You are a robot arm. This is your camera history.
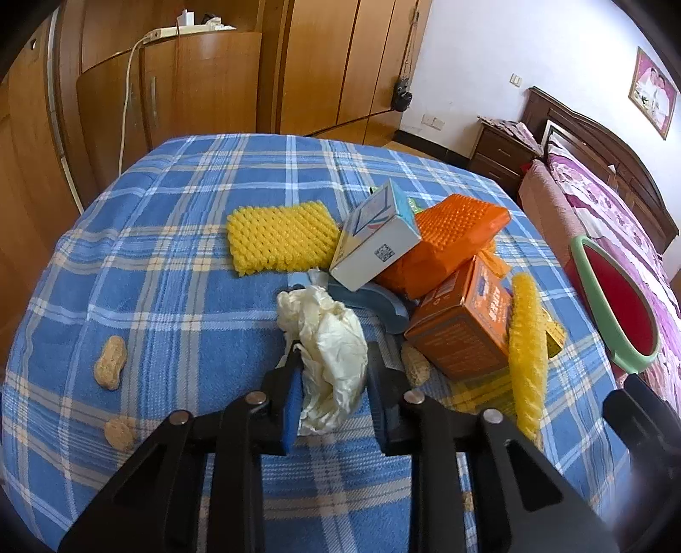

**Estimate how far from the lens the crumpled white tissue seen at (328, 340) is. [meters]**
about 0.10 meters

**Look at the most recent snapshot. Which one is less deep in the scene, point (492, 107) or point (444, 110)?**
point (492, 107)

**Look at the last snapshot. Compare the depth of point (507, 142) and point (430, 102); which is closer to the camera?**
point (507, 142)

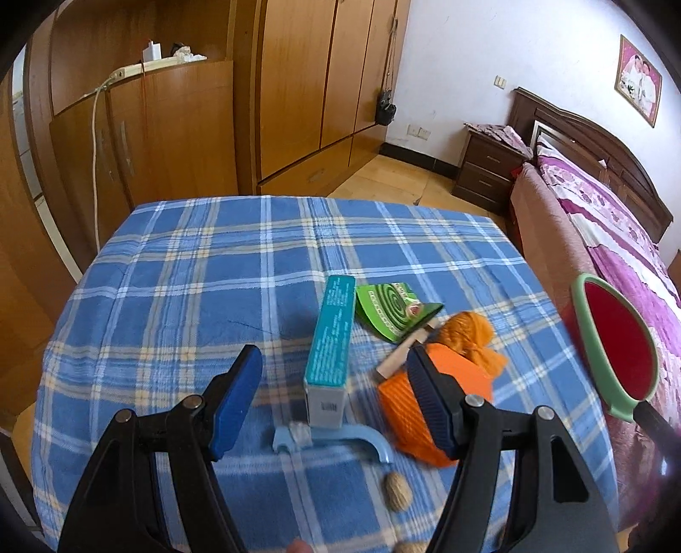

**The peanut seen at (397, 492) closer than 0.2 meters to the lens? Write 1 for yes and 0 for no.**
1

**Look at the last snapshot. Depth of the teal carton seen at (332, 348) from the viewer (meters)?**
about 0.13 meters

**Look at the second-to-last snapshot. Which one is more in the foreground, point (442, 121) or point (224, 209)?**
point (224, 209)

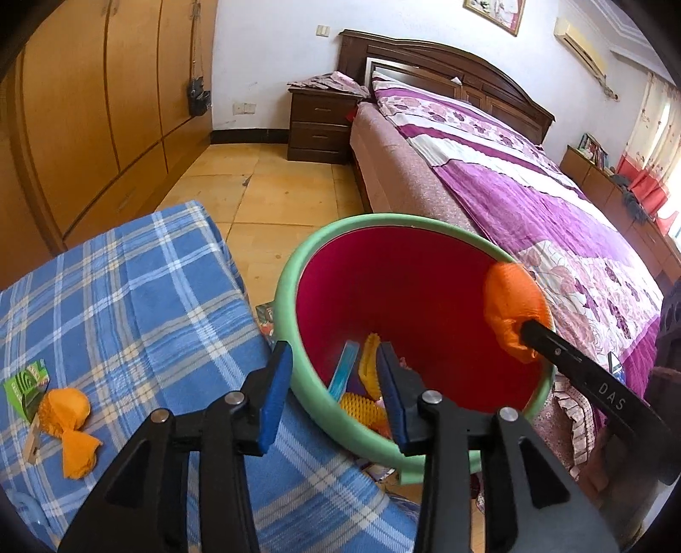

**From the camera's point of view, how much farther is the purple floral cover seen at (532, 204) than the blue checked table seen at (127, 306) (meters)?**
about 0.44 meters

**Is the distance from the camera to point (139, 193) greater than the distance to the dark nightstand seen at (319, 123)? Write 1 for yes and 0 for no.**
0

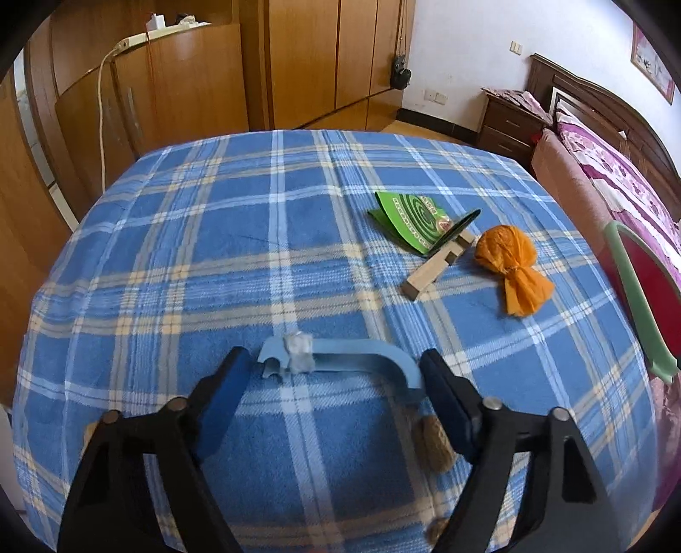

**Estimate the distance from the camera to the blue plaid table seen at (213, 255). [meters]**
about 0.16 meters

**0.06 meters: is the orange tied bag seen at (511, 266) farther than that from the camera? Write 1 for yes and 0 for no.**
1

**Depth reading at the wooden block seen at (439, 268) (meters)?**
about 0.15 meters

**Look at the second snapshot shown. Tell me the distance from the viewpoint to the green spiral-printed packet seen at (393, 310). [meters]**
about 0.21 meters

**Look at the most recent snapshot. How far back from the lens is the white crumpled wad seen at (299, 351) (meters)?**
about 0.11 meters

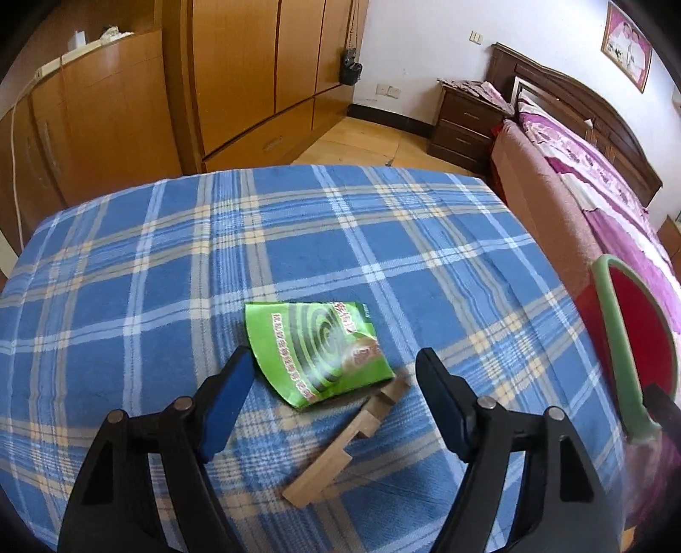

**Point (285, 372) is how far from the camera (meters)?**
about 0.11 meters

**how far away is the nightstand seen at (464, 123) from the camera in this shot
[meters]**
about 1.28 meters

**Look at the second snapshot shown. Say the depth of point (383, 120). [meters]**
about 1.50 meters

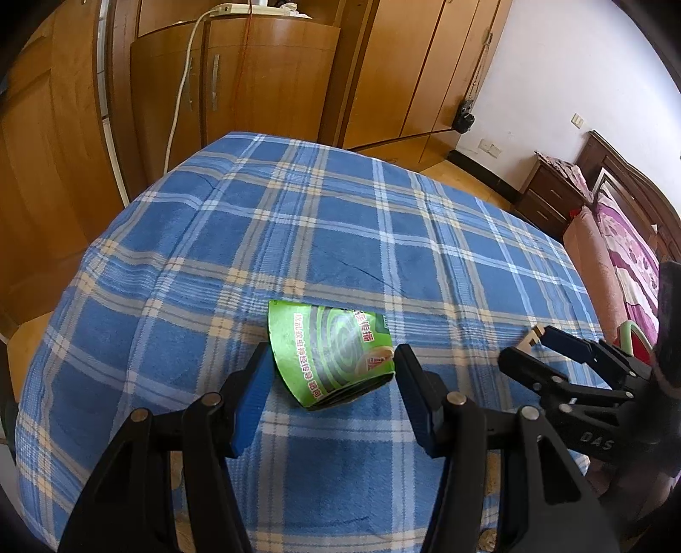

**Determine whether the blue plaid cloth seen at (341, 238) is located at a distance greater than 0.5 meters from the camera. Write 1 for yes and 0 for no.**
0

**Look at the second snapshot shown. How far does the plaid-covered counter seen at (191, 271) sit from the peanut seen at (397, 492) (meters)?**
about 0.25 meters

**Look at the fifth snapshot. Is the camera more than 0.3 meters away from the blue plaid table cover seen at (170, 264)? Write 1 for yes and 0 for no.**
0

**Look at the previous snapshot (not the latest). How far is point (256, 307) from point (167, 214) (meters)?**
about 0.12 meters

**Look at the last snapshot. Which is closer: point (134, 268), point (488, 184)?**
point (134, 268)

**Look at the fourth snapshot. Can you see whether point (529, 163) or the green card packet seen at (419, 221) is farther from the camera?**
point (529, 163)

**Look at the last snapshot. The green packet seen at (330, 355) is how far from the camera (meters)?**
about 0.11 meters

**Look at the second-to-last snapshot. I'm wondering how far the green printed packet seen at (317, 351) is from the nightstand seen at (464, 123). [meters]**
about 1.74 meters

